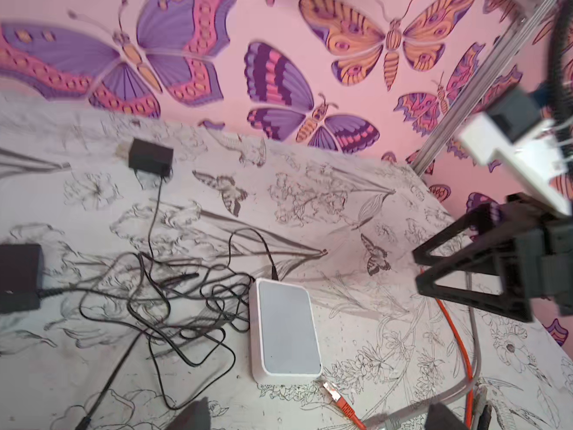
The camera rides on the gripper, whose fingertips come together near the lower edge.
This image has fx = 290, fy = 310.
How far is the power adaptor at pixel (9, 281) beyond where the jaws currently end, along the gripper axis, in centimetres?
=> 13.6 cm along the approach axis.
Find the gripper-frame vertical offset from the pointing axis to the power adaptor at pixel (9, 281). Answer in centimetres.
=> The up/down move of the end effector in its own frame that lines it up with the power adaptor at pixel (9, 281) is 3.3 cm down.
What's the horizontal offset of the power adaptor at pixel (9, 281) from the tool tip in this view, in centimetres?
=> 23.8 cm left to line up with the power adaptor at pixel (9, 281).
